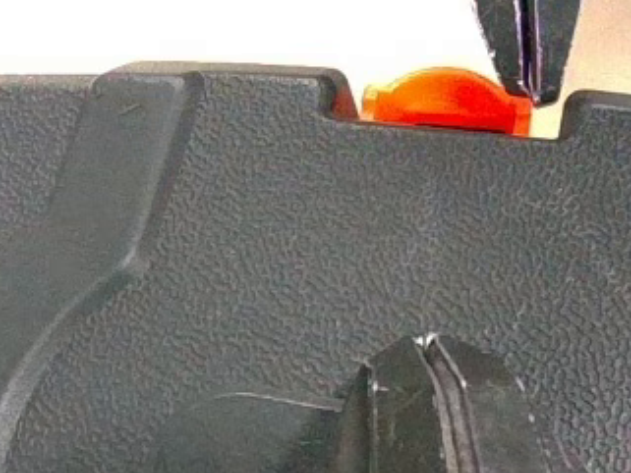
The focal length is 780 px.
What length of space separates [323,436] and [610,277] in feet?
0.15

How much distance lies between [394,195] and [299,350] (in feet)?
0.09

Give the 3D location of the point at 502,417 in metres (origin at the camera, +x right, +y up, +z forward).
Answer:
(0.018, -0.018, 0.074)

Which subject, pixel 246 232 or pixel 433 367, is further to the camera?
pixel 246 232

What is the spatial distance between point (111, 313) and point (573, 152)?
7.1 centimetres

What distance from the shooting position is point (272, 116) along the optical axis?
12.5cm

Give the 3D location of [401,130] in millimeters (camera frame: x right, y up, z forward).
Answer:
(13, 16, 119)

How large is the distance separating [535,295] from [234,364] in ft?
0.14

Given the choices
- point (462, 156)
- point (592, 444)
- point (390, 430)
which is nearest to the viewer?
point (390, 430)

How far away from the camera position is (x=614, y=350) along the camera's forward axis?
0.324 feet

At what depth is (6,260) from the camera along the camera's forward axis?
0.12 metres

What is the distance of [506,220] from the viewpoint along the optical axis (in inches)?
4.32

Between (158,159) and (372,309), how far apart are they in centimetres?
4.3

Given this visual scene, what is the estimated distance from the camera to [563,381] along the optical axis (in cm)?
9.8

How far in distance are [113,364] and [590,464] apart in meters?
0.07

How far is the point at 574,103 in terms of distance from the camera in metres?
0.12

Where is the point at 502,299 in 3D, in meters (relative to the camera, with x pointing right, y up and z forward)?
(0.026, -0.009, 0.105)

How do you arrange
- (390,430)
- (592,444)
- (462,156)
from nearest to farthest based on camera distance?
(390,430)
(592,444)
(462,156)

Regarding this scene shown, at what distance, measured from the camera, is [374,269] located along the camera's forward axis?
0.11 meters

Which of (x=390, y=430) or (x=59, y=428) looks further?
(x=59, y=428)

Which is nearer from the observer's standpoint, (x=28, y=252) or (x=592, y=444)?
(x=592, y=444)

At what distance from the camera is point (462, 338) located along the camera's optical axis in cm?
10.3

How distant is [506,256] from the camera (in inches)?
4.23
